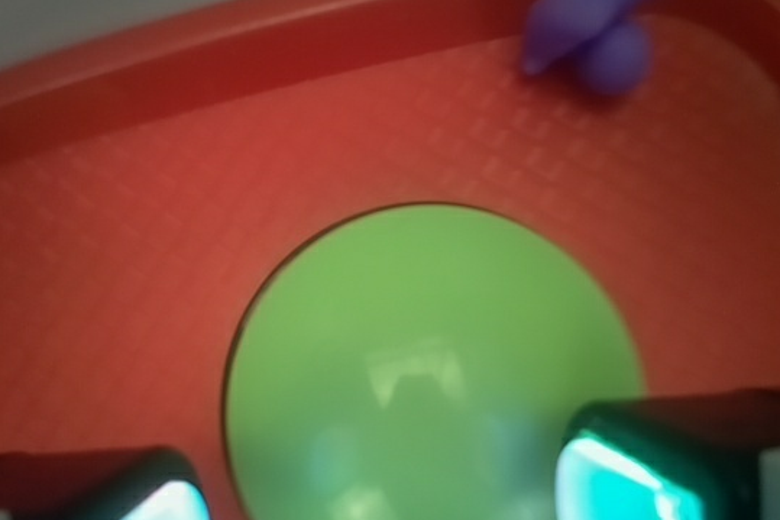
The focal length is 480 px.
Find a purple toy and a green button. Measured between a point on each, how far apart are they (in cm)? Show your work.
Purple toy: at (592, 31), depth: about 10.2 cm
Green button: at (426, 414), depth: about 7.6 cm
Offset in the image plane: about 8.8 cm
Depth offset = 10.2 - 7.6 = 2.6 cm
Distance = sqrt(offset in the image plane^2 + depth offset^2) = sqrt(8.8^2 + 2.6^2) = 9.2 cm
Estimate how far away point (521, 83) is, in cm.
12.4
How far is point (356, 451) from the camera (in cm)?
7.6
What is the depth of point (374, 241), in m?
0.08
